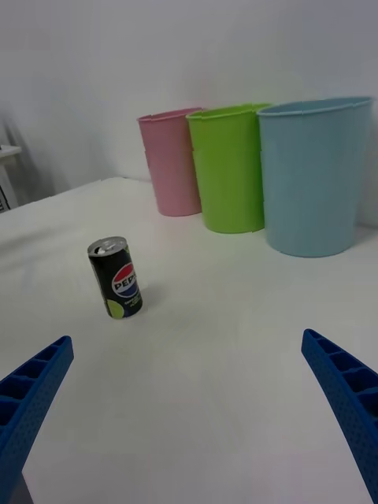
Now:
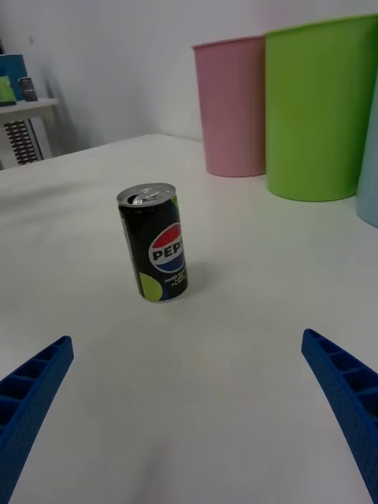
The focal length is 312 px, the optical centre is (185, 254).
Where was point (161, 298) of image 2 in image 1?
[123, 316]
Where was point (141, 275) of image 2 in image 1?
[108, 301]
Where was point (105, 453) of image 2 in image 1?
[92, 411]
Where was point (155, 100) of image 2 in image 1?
[112, 149]
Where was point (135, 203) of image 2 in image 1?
[99, 253]
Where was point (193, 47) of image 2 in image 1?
[138, 120]
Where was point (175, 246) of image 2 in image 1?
[129, 278]
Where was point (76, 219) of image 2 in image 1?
[53, 262]
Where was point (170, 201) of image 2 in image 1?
[123, 249]
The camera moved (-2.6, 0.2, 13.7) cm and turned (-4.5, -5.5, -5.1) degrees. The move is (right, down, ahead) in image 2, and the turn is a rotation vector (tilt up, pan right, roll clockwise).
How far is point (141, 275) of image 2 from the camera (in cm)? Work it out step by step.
Match in image 1: (108, 301)
Lens distortion: small
Without the rotation = (108, 301) rotated by (4.5, 5.5, 5.1) degrees = (137, 270)
Shift in y = 270 − 275 = -5 px, too small to triangulate
Depth ≈ 29.0 cm
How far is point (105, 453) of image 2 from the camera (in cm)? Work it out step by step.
Match in image 1: (92, 411)
Lens distortion: too large to triangulate
Depth ≈ 18.6 cm
